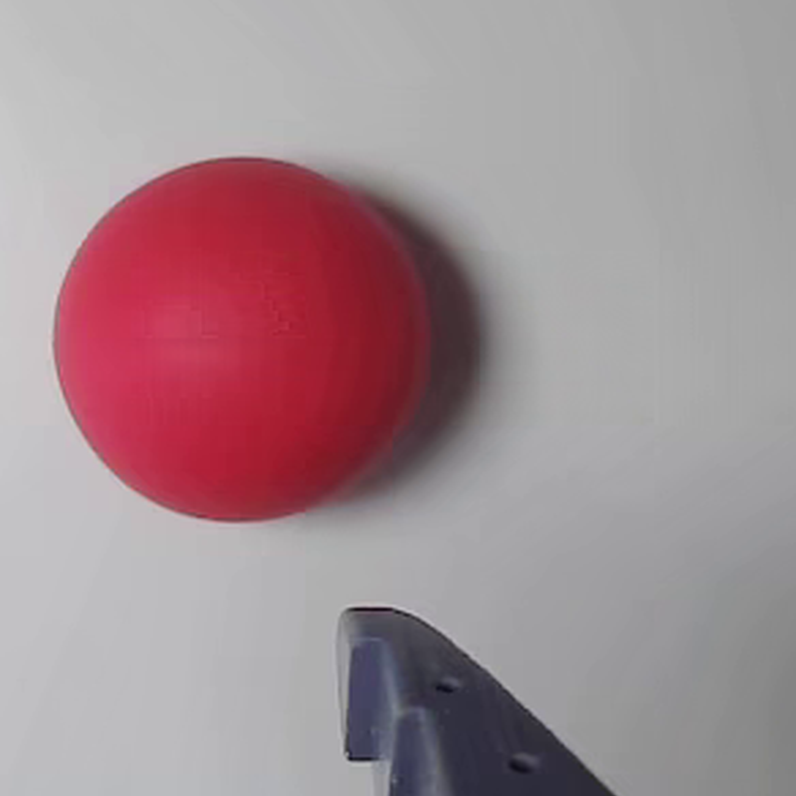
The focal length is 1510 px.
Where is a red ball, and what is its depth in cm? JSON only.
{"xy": [241, 336], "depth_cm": 22.2}
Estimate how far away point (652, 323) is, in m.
0.280
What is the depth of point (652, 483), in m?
0.280
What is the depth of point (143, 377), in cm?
22.6
